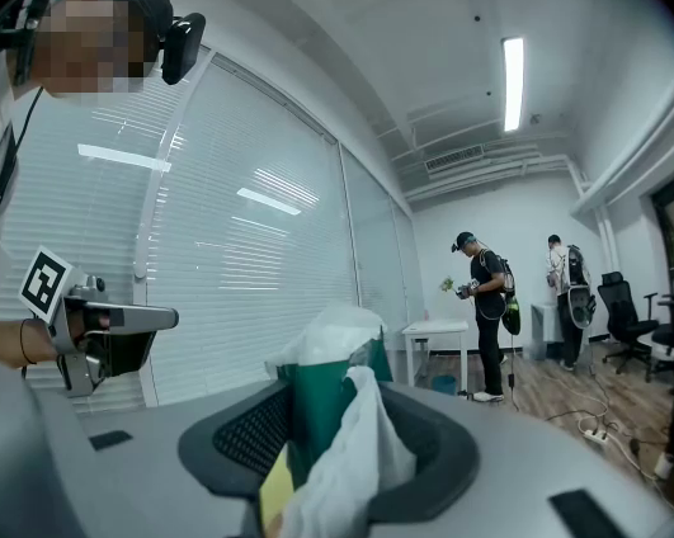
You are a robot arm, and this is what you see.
**closer one? the point at 434,192 / the point at 342,122**
the point at 342,122

**How far is the point at 183,310 from where the picture was taken?**
about 1.4 feet

**I need to know which is nearer the camera, the point at 377,272 or the point at 326,272.**
the point at 326,272

**Quick one: depth of the point at 432,240?**
about 10.3 feet

**What's the distance between the point at 432,240 and the point at 171,324?**
about 11.6 feet

